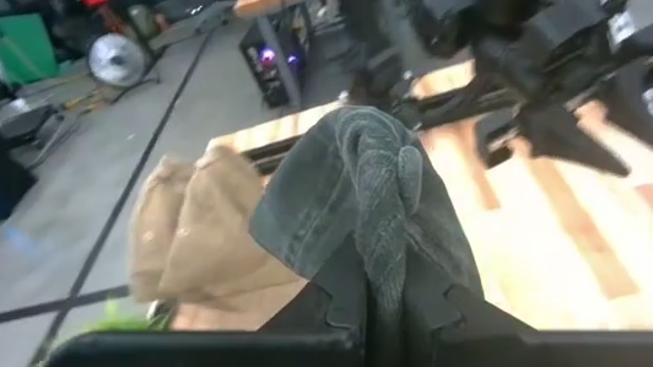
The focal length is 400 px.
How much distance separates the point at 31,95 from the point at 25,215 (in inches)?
103.45

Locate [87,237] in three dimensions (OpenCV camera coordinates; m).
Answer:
(-1.464, 0.332, 2.459)

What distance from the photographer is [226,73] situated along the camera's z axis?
3704 millimetres

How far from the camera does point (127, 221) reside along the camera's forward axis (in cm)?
245.8

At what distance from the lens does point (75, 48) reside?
4.695m

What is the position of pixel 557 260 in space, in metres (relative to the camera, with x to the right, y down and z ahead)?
(0.266, 0.089, 0.446)

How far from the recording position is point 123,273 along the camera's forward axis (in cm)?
210.5

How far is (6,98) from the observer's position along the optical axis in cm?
431.2

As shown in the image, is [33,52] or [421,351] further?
[33,52]

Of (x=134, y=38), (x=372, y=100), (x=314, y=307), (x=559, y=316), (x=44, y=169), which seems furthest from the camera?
(x=134, y=38)

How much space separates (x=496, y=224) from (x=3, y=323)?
8.511 ft

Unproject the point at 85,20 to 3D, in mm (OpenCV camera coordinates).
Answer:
(-2694, -1825, 4464)

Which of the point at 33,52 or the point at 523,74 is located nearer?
the point at 523,74

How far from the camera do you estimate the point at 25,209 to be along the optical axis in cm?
303.7

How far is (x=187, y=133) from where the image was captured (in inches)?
119.85

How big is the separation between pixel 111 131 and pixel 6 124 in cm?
111.3

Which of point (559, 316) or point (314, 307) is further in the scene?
point (559, 316)

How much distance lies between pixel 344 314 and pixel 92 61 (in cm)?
469.1

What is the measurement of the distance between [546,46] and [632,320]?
11.09 inches

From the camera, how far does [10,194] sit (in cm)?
311.4

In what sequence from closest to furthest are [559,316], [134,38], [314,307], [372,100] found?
[314,307]
[559,316]
[372,100]
[134,38]

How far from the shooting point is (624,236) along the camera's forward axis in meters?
0.440

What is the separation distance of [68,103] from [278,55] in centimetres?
349.5
